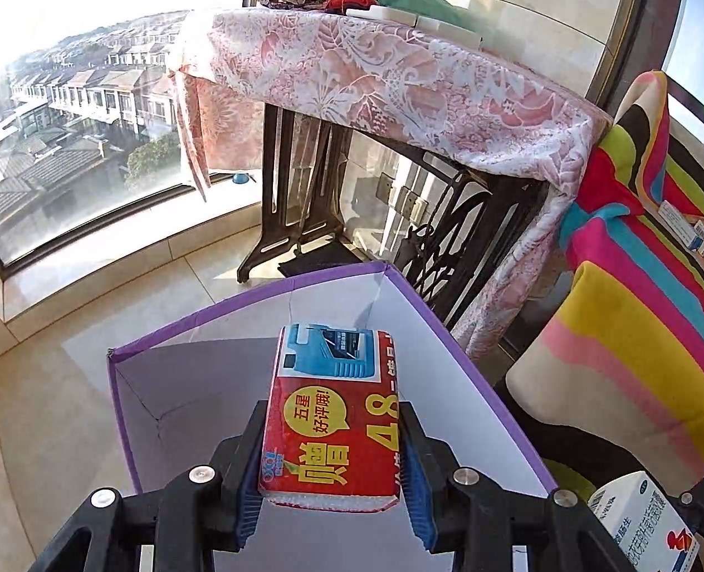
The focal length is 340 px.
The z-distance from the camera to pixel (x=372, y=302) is 13 inches.
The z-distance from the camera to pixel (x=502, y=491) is 3 inches.
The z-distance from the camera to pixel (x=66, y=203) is 31 inches.
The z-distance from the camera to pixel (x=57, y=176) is 28 inches.
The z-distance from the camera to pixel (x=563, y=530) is 2 inches.
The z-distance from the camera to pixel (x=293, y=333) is 4 inches.
